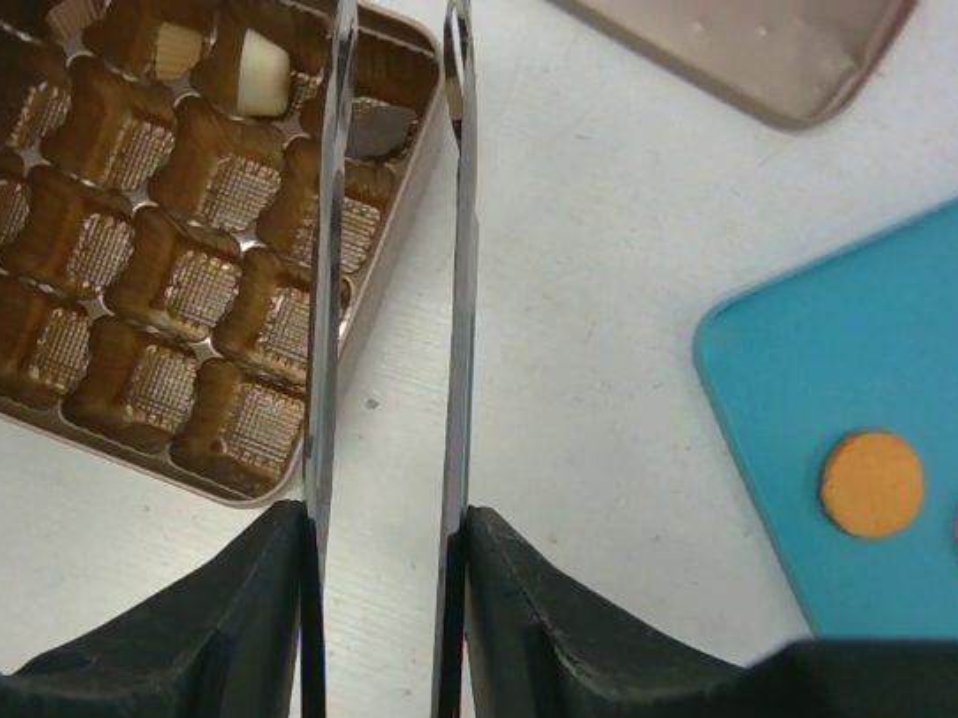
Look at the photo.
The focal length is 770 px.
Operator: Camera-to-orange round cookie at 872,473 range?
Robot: Approximately 310 mm
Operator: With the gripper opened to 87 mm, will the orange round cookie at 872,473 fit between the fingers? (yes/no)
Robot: Yes
